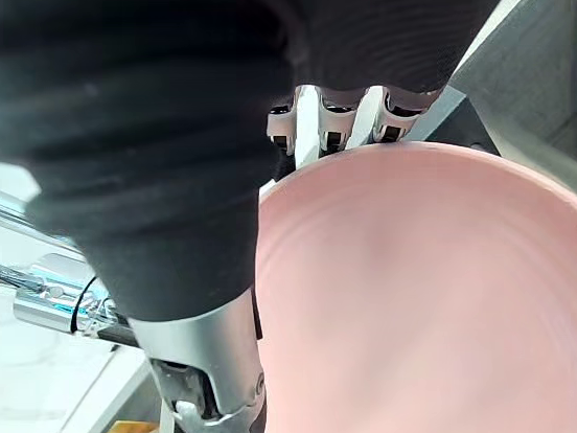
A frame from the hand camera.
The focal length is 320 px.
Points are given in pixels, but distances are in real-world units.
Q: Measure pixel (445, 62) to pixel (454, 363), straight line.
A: 135 millimetres.
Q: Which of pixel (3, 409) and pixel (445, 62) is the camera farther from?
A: Pixel (3, 409).
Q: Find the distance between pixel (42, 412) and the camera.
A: 426 millimetres.
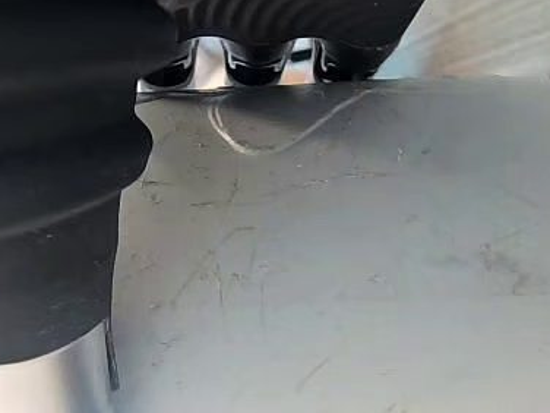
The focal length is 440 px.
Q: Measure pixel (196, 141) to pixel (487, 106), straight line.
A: 59 millimetres.
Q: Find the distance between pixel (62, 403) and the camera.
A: 62 millimetres.
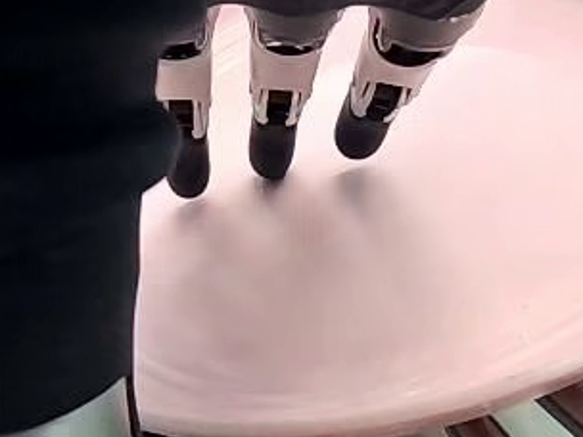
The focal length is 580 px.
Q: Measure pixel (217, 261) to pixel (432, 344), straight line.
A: 58 millimetres.
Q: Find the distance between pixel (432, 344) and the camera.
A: 121 millimetres.
